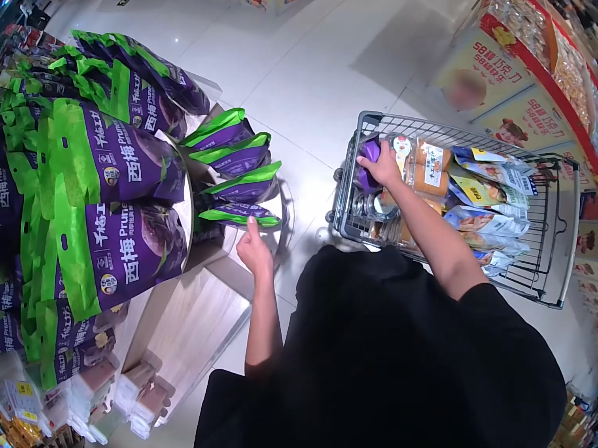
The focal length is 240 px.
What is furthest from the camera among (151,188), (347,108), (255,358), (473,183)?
(347,108)

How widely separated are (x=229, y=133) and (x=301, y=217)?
833 mm

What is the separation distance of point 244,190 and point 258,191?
41 mm

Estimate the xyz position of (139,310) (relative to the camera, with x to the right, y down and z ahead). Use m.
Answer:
(-0.398, 0.214, 0.482)

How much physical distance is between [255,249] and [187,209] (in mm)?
169

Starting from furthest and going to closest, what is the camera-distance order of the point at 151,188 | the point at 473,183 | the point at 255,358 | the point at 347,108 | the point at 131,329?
the point at 347,108 → the point at 473,183 → the point at 131,329 → the point at 255,358 → the point at 151,188

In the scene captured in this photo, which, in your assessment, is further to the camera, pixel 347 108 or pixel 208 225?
pixel 347 108

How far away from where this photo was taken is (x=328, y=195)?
1.343 meters

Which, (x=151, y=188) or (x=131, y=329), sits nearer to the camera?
(x=151, y=188)

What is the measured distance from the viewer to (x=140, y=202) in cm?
35.5

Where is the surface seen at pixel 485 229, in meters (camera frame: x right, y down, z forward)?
(0.574, 0.016, 0.585)

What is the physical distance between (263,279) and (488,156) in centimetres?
69.0

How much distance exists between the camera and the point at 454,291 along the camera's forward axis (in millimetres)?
287

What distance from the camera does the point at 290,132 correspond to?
4.415 ft

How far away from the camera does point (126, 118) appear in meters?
0.368

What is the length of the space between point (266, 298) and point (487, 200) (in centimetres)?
64.3

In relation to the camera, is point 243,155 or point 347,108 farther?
point 347,108

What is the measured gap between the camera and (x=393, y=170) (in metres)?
0.522

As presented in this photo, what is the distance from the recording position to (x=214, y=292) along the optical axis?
0.620 metres

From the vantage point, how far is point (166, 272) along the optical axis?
407 mm

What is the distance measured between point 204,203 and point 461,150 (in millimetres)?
784

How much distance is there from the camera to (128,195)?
29.7cm

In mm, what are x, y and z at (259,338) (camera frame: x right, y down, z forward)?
(-74, 217, 421)
